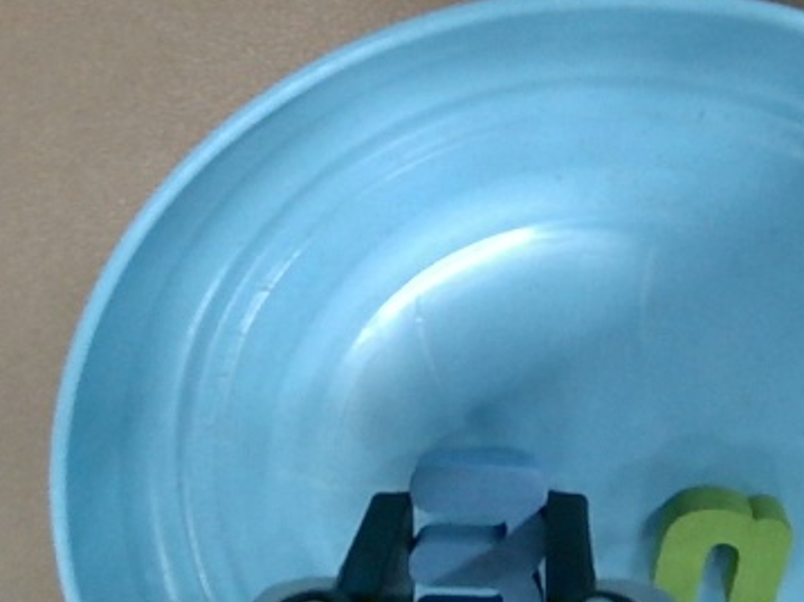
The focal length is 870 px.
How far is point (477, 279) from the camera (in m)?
0.160
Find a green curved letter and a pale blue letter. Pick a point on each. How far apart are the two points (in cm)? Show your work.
Green curved letter: at (724, 549), depth: about 16.5 cm
Pale blue letter: at (474, 511), depth: about 15.5 cm
Gap across the image: about 4.8 cm
Depth gap = 16.5 - 15.5 = 1.0 cm
Straight-line distance = sqrt(gap across the image^2 + depth gap^2) = sqrt(4.8^2 + 1.0^2) = 4.9 cm
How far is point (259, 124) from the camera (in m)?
0.136
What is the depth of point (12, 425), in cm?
18.4
